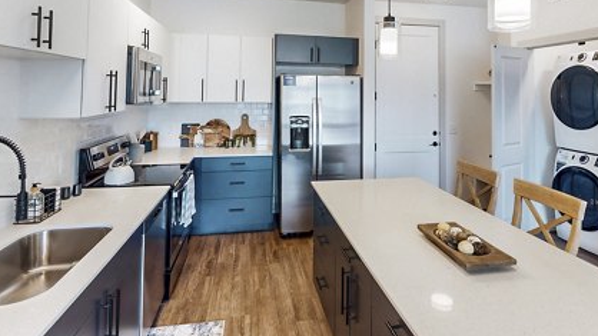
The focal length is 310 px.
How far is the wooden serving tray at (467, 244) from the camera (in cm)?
110.5
